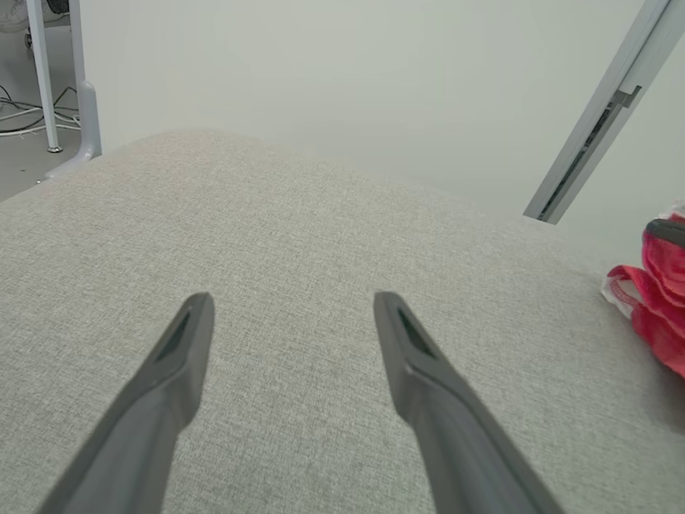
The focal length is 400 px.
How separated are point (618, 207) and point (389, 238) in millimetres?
656

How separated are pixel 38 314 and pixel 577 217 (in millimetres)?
876

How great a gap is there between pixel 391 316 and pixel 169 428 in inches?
2.11

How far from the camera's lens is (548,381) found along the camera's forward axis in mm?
246

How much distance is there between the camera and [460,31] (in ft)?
2.294

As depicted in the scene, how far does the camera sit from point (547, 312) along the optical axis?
0.303 meters

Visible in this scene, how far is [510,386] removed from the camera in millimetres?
235

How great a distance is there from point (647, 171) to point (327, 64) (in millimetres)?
599

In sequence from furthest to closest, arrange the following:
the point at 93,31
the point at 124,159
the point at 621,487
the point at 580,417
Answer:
the point at 93,31 → the point at 124,159 → the point at 580,417 → the point at 621,487

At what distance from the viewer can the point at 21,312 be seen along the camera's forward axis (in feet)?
0.657

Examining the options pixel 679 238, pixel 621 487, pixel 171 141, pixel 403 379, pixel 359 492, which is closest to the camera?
pixel 403 379

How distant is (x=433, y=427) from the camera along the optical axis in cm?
7.1

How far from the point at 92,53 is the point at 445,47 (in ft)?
2.430

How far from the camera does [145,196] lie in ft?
1.041

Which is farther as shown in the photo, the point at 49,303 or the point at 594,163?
the point at 594,163

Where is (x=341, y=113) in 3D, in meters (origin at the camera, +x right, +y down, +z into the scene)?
(-0.003, -0.281, 0.810)

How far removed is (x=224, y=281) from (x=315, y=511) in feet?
0.467

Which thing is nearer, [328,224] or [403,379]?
[403,379]

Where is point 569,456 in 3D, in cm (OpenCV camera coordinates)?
(11.5, 10.1, 20.8)

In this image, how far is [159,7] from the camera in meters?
0.772

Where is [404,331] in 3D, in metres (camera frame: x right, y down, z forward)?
(0.014, 0.017, 0.091)

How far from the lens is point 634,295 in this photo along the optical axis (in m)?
0.315

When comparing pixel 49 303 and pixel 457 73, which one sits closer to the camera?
pixel 49 303
